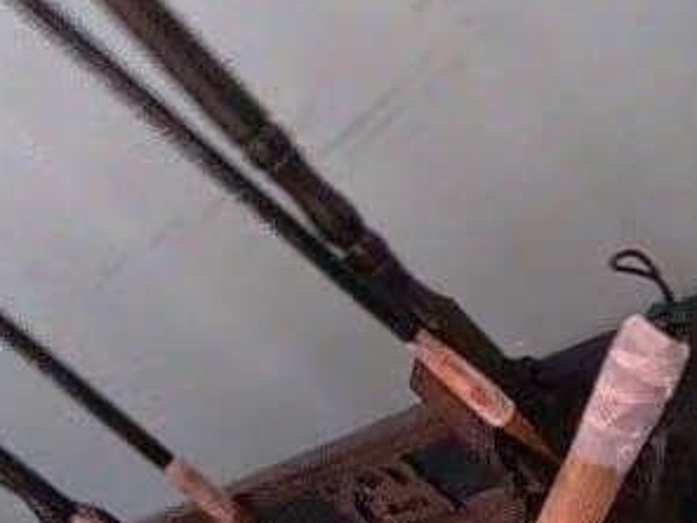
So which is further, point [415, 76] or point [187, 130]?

point [415, 76]

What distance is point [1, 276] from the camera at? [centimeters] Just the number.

61.9

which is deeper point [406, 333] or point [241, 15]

point [241, 15]

